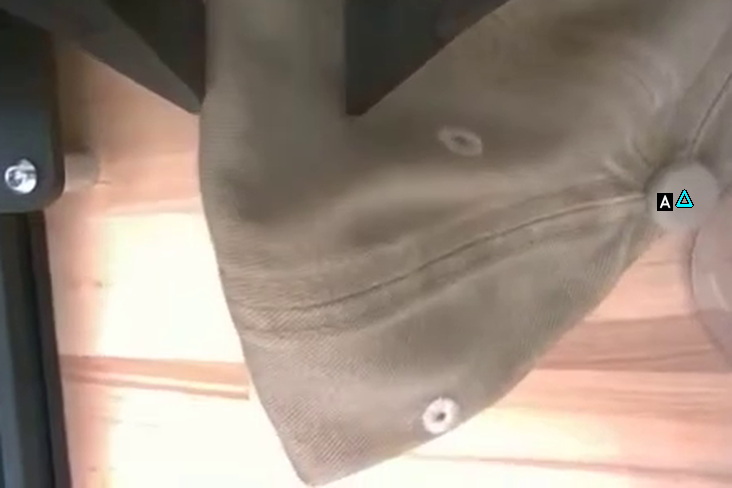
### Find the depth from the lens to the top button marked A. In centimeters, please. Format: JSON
{"answer_cm": 12.0}

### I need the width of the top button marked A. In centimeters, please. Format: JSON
{"answer_cm": 1.6}

